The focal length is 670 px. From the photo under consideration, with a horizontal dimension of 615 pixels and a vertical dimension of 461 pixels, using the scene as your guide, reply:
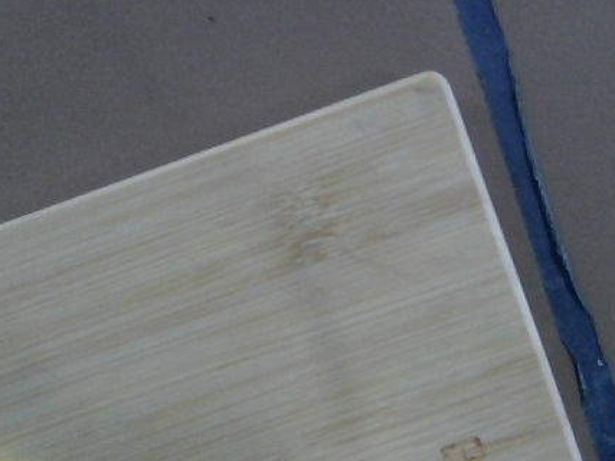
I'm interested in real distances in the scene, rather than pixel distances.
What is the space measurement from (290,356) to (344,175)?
0.148 feet

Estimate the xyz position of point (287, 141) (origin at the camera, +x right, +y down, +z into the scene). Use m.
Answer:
(-0.005, -0.021, 0.161)

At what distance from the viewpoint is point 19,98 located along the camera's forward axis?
17.7 centimetres

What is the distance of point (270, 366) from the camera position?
0.158 m

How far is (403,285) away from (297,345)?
2.9cm

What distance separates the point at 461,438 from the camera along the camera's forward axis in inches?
6.10

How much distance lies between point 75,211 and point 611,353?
0.138 meters

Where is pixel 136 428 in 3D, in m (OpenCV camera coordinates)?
(-0.041, 0.048, 0.159)

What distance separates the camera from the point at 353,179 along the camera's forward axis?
0.159 metres

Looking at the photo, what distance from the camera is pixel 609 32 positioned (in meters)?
0.174

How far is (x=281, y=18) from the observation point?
0.177 meters

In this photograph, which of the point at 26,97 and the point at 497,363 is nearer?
the point at 497,363

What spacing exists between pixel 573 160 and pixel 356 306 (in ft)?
0.225

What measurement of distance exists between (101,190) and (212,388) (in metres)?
0.055

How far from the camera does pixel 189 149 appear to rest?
17.5 centimetres

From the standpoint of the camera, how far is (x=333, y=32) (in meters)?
0.176

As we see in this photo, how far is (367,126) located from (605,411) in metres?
0.094

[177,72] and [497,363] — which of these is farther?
[177,72]

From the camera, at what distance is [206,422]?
0.520ft

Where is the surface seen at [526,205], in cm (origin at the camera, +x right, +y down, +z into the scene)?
(5.6, -0.6, 17.2)

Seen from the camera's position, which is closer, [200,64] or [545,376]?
[545,376]
